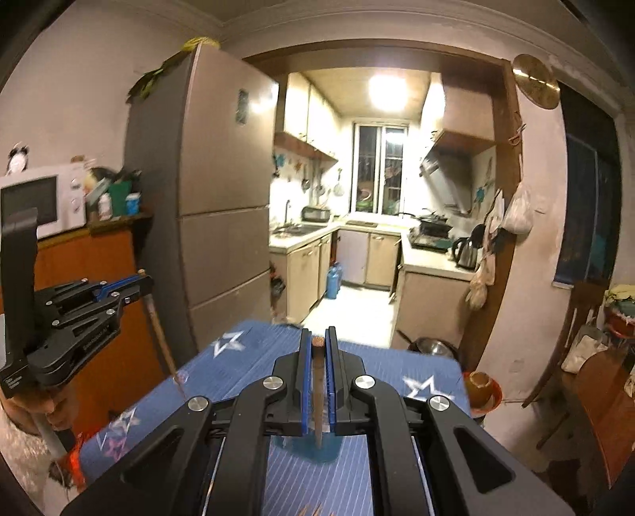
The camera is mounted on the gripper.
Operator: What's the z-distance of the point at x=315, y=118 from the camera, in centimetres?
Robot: Approx. 213.5cm
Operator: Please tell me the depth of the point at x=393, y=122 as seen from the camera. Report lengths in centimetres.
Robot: Approx. 282.0cm
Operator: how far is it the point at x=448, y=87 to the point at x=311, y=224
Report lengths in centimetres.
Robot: Approx. 213.5cm
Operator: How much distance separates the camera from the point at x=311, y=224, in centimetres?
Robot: Approx. 289.0cm
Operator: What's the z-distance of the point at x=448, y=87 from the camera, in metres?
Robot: Approx. 1.041m
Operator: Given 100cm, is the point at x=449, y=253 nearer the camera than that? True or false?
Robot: False
